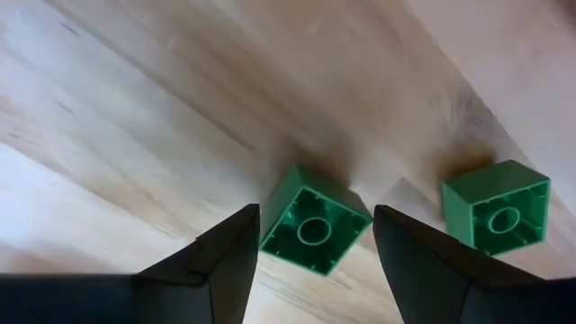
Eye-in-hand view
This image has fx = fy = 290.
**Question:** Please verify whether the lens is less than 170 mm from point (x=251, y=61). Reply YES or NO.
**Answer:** YES

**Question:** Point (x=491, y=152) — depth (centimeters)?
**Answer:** 13.3 cm

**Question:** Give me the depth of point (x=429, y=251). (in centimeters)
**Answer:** 6.8 cm

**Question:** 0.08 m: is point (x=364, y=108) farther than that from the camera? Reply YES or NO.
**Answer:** YES

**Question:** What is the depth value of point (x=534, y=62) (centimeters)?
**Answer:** 11.8 cm

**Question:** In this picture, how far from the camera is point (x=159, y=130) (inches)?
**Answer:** 4.3 in

